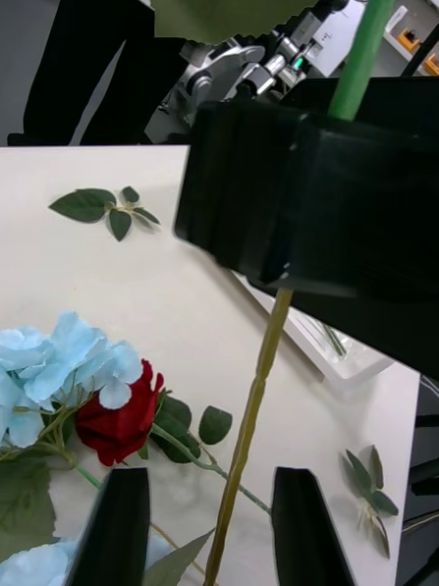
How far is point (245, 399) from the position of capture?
0.490 m

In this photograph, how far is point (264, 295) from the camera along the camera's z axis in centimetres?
60.3

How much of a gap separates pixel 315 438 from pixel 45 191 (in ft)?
1.598

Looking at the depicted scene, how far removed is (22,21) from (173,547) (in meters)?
3.016

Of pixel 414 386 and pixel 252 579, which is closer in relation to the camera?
pixel 252 579

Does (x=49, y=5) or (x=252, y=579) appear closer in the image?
(x=252, y=579)

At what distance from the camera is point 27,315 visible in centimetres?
37.5

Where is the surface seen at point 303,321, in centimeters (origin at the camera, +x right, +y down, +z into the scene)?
(14.7, 4.9, 67.4)

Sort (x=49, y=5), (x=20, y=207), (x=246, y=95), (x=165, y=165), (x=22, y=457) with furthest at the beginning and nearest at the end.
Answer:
(x=49, y=5) → (x=246, y=95) → (x=165, y=165) → (x=20, y=207) → (x=22, y=457)

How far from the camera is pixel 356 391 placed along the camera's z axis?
666mm

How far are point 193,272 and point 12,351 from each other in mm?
344

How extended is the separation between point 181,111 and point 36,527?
7.158 feet

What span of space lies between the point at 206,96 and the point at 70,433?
2023 mm

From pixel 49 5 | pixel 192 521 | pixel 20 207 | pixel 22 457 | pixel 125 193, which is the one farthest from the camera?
pixel 49 5

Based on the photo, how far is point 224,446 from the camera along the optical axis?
0.427 metres

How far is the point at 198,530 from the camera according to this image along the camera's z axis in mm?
353

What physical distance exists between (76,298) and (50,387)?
184 mm

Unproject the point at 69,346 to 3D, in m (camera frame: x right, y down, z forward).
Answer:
(-0.112, 0.040, 0.285)

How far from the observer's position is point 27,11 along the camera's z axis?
2.431 metres

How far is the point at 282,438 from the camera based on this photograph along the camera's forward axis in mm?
490

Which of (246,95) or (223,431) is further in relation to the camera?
(246,95)

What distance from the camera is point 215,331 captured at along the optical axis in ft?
1.749

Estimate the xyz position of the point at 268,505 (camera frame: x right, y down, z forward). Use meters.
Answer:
(0.053, 0.229, 0.417)
